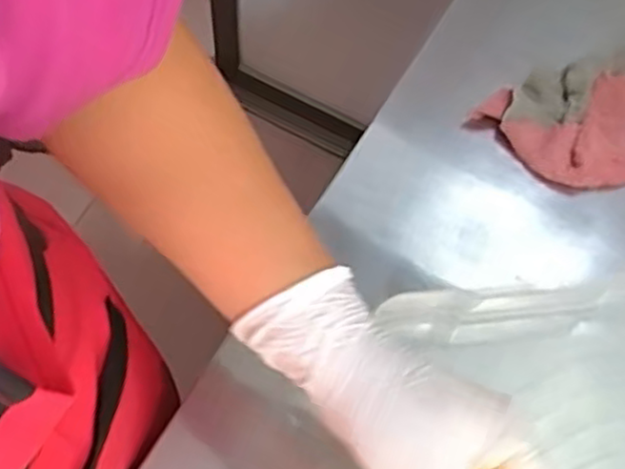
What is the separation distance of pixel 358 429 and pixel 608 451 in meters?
0.217

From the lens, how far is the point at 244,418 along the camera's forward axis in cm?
57.4

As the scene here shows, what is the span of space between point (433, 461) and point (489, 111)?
32.6 centimetres

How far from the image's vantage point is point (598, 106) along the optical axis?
546 millimetres

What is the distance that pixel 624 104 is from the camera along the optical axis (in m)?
0.540

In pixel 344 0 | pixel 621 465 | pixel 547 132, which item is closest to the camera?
pixel 621 465

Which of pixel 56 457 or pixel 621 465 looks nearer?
pixel 56 457

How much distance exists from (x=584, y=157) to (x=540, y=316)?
12.2 cm

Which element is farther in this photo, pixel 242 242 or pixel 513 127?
pixel 513 127

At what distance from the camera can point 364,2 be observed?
55.16 inches

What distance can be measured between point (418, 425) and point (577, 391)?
0.209m

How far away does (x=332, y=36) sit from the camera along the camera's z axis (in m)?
1.493

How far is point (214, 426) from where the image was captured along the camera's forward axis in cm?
57.5

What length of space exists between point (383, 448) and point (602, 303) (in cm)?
24.1

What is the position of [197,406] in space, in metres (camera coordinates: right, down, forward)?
(-0.093, 0.138, 0.578)

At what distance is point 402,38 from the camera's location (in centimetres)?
146.1

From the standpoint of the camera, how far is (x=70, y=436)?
32.6cm

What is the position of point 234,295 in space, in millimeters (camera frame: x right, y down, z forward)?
(-35, 27, 325)

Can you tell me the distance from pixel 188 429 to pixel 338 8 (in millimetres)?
1077

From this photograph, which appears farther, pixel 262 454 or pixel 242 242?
pixel 262 454

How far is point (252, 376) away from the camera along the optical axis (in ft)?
1.892

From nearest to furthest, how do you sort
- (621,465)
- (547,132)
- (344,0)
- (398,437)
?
(398,437) → (621,465) → (547,132) → (344,0)

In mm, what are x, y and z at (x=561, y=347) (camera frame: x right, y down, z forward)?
(156, 71, 471)
